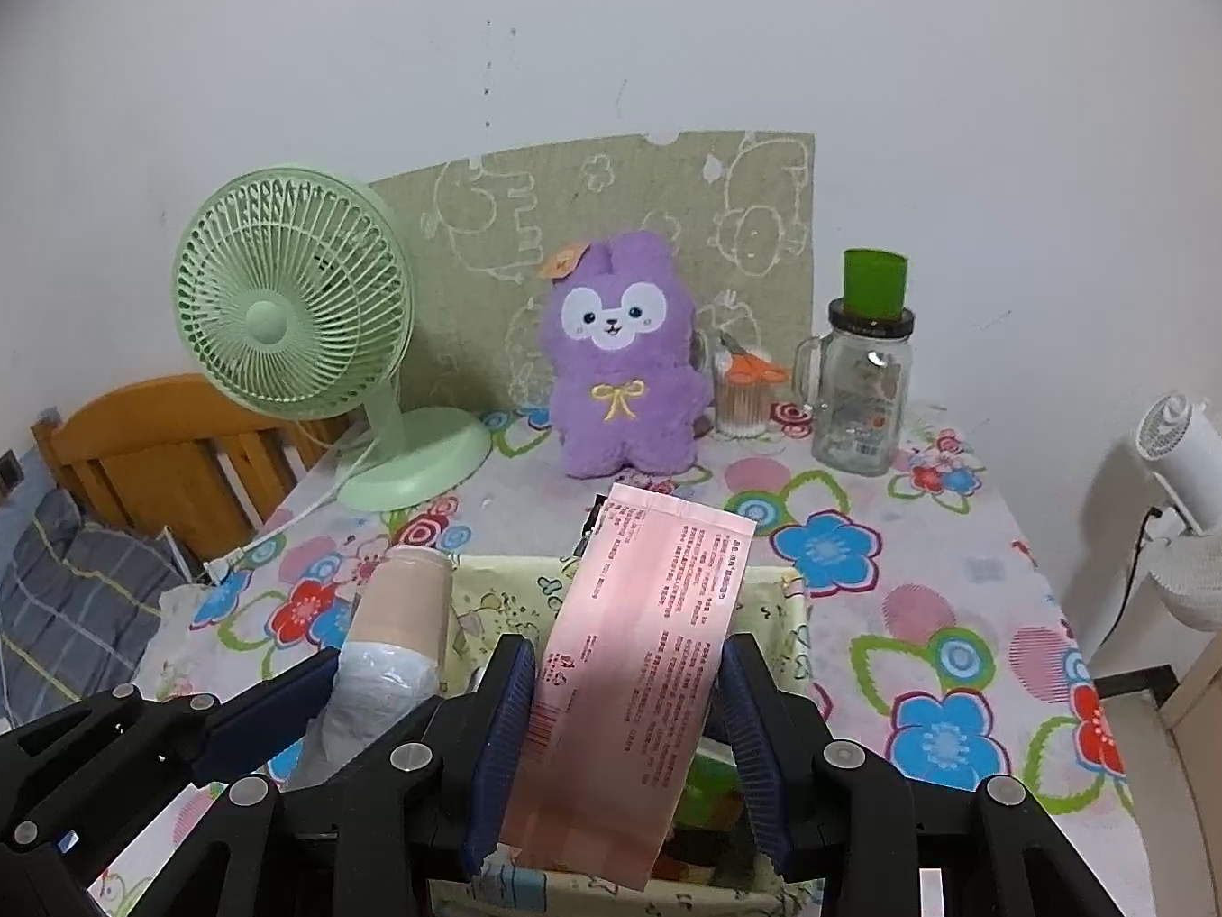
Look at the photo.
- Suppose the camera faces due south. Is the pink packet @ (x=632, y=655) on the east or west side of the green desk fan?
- west
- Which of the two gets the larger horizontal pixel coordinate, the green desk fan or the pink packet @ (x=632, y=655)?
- the pink packet
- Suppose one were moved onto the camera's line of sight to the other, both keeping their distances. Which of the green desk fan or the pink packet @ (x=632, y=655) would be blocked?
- the green desk fan
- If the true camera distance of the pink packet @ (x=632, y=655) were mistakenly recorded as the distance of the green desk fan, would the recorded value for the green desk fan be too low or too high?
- too low
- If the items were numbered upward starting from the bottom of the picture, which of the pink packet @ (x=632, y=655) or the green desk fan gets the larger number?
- the green desk fan
